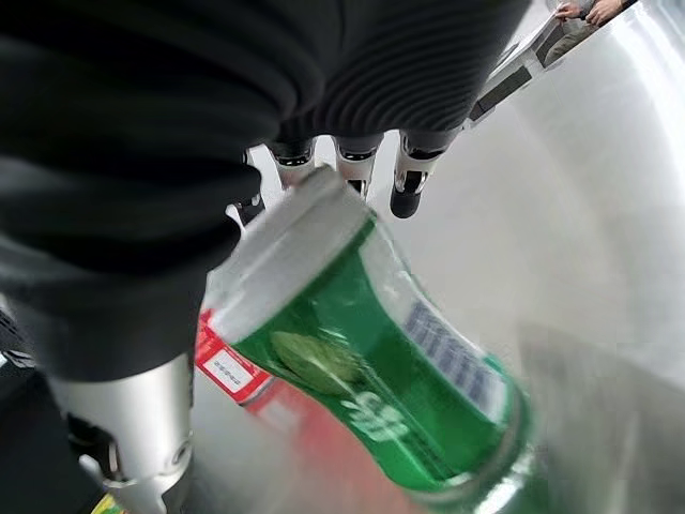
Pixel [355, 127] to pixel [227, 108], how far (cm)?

4.4 centimeters.

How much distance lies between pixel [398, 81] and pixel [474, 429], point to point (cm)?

9.2 centimeters.

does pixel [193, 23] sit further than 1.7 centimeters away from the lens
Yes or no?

Yes.

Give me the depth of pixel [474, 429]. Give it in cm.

9.6 centimeters.

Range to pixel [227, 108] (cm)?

4.8 centimeters.

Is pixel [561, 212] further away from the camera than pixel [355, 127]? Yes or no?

Yes.

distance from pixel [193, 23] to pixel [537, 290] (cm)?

20.9 centimeters.

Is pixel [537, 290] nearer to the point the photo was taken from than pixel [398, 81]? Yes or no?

No.

